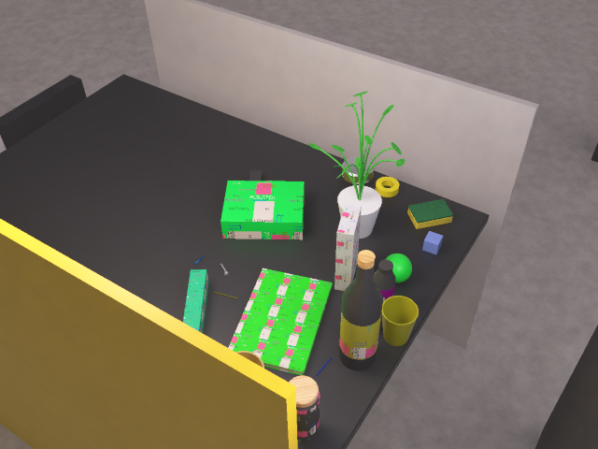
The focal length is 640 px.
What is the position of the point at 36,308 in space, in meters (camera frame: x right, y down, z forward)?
(-0.445, 0.142, 1.081)

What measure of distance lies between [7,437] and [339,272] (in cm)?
133.0

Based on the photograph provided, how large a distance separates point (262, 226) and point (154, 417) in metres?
0.569

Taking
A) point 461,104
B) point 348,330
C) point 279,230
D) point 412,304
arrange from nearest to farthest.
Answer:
point 348,330 → point 412,304 → point 279,230 → point 461,104

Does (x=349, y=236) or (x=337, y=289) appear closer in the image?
(x=349, y=236)

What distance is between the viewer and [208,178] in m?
1.724

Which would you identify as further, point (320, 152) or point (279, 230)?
point (320, 152)

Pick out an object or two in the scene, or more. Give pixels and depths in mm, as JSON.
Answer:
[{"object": "cup", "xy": [398, 314], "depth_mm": 1343}]

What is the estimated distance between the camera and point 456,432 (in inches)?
79.68

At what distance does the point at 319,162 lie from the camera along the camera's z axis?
1.766 m

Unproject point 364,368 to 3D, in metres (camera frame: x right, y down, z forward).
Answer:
(0.133, 0.289, 1.285)

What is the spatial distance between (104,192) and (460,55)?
261.2 cm

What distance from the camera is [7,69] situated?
3.630 m

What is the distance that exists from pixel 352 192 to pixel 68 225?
715 mm

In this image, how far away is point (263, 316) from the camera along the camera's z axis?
4.499 ft

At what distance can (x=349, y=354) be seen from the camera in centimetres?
125.9

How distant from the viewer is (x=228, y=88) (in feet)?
6.925

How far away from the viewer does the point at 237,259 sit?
59.47 inches
